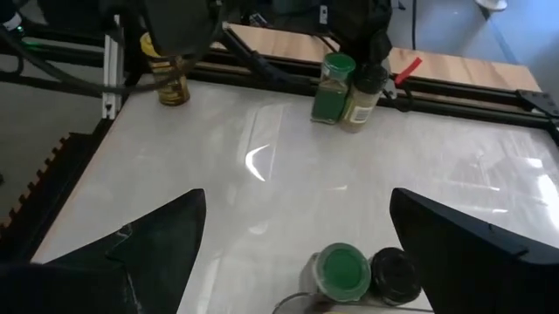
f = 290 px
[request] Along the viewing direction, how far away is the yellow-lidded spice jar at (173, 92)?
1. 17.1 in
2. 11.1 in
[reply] 1. 17.1 in
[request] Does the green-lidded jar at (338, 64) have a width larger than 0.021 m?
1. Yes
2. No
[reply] 1. Yes
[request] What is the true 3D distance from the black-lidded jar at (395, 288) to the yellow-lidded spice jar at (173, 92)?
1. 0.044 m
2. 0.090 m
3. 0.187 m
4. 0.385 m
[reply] 4. 0.385 m
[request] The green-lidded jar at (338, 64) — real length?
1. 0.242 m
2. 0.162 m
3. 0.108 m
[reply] 3. 0.108 m
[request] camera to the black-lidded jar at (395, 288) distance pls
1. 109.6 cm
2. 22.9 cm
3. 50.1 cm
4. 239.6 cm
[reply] 2. 22.9 cm
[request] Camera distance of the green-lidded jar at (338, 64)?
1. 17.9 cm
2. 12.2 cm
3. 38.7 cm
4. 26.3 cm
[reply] 3. 38.7 cm
